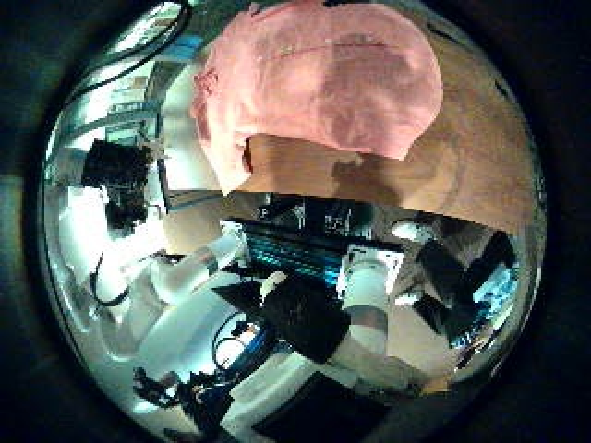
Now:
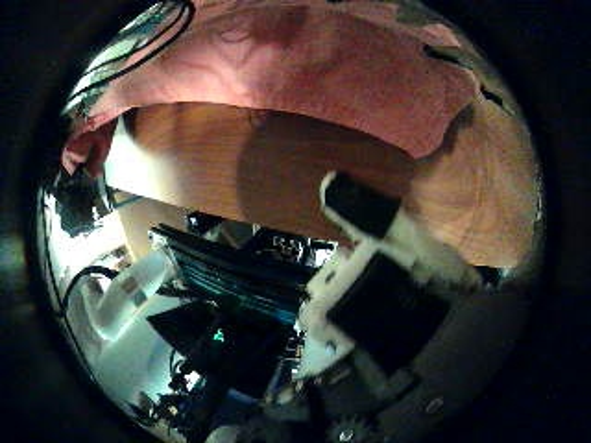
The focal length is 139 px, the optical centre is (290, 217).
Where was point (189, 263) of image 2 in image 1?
[259, 241]
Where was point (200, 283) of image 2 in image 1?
[263, 258]
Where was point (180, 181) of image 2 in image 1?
[279, 179]
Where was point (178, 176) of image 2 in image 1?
[278, 176]
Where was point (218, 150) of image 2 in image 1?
[307, 164]
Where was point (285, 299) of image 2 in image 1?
[331, 262]
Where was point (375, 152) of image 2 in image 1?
[372, 163]
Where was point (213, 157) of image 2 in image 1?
[303, 168]
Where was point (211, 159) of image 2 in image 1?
[302, 168]
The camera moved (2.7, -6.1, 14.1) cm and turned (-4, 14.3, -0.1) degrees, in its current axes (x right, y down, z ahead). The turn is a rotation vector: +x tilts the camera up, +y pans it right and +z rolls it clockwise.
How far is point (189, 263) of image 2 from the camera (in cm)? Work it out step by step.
In image 1: (259, 241)
Lens distortion: too large to triangulate
Estimated depth ≈ 28.1 cm
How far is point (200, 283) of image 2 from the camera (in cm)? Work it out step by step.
In image 1: (263, 258)
Lens distortion: too large to triangulate
Estimated depth ≈ 30.6 cm
